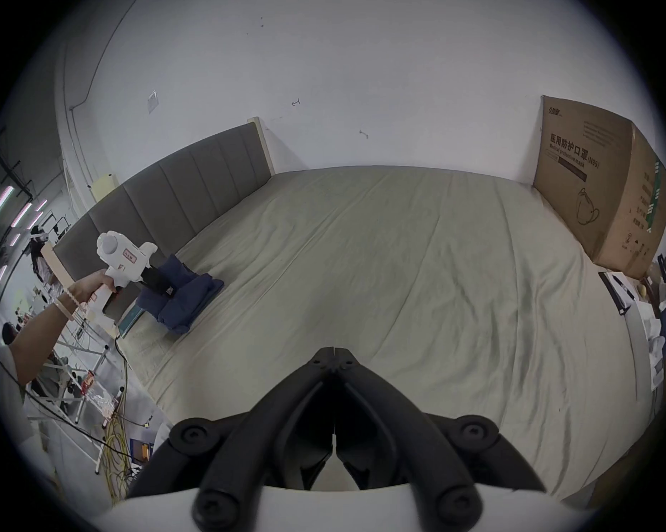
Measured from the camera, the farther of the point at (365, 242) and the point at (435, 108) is the point at (435, 108).
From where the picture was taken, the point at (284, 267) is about 46.2 cm away.
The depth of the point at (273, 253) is 51.1 cm.
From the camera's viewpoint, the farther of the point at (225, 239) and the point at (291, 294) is the point at (225, 239).
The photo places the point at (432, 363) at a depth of 25.2 cm.
